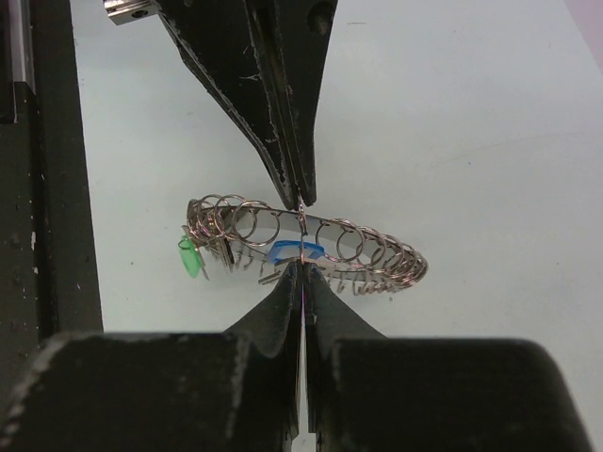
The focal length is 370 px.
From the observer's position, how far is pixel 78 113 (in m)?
0.338

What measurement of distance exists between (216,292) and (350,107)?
0.815ft

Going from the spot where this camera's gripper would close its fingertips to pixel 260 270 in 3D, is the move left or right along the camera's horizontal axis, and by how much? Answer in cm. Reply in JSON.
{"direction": "left", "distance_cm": 3.9}

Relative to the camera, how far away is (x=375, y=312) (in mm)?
346

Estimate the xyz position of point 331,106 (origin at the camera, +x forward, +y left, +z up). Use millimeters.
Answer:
(406, -28, 135)

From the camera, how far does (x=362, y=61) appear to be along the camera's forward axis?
43.8 cm

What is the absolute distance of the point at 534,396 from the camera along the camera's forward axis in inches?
1.22

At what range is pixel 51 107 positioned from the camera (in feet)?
1.103

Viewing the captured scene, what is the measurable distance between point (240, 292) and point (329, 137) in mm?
189

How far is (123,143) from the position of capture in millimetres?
336

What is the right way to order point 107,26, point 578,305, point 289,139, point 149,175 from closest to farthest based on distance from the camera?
point 289,139 < point 149,175 < point 107,26 < point 578,305

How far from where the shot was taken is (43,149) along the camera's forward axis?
32.4 centimetres

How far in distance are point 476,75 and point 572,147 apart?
159mm

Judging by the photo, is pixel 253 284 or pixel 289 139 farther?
pixel 253 284

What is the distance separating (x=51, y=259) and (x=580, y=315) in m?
0.526

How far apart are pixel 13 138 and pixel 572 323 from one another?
57.5 cm

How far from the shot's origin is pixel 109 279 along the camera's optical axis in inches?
11.79

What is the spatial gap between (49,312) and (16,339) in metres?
0.027

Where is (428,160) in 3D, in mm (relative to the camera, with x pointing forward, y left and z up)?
(417, -139, 77)

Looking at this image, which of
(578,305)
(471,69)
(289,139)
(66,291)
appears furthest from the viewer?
(471,69)

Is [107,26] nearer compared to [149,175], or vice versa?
[149,175]

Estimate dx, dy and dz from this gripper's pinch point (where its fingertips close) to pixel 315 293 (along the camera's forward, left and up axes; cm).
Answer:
(-4.3, -0.4, -0.2)

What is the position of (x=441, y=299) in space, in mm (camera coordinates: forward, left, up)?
(367, -135, -71)

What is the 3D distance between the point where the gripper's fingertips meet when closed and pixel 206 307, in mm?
188

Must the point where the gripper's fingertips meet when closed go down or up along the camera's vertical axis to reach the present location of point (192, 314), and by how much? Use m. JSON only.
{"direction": "down", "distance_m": 0.054}

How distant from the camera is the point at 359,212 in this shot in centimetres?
37.5

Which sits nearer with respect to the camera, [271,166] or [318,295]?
[318,295]
